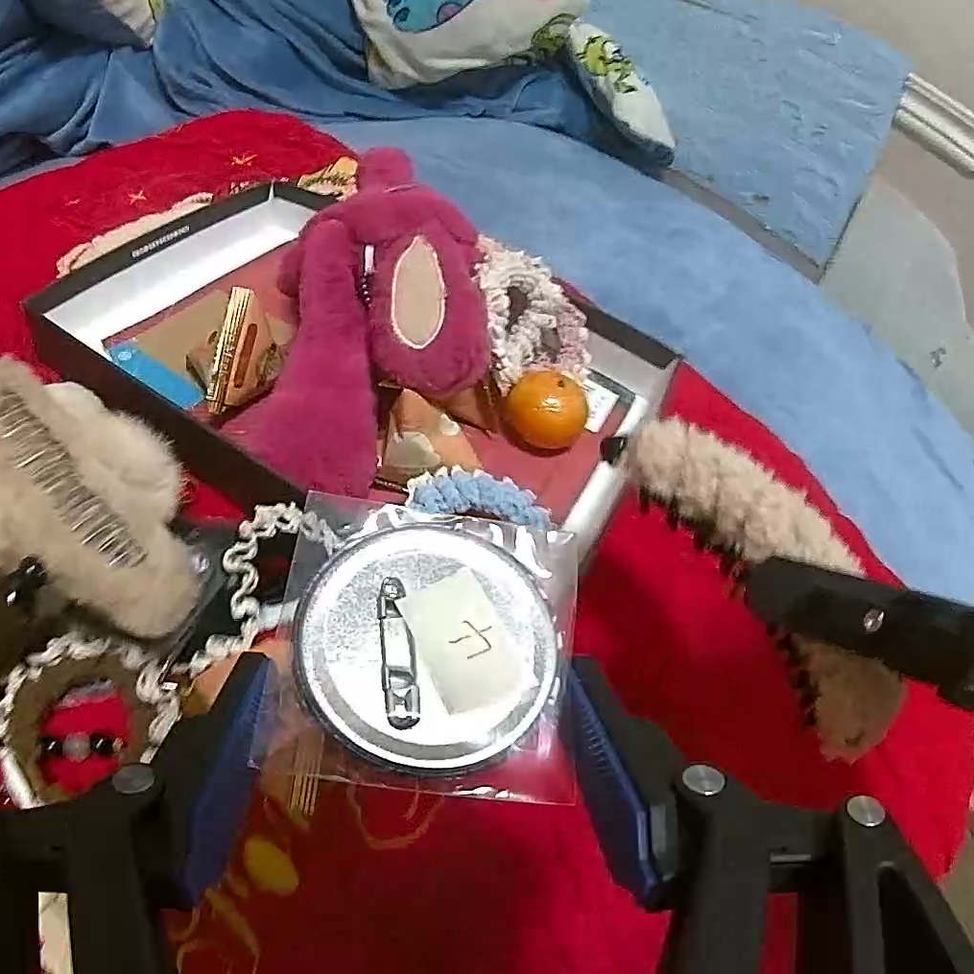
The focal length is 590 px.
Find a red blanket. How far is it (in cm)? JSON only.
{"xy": [434, 939], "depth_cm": 15.0}
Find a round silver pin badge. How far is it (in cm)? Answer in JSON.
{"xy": [426, 644], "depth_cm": 10.6}
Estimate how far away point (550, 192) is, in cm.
56.2
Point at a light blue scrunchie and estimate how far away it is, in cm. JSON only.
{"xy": [477, 495], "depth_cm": 23.6}
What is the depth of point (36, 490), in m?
0.166
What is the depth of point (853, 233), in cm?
60.2
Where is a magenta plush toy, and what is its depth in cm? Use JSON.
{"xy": [386, 325], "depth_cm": 23.5}
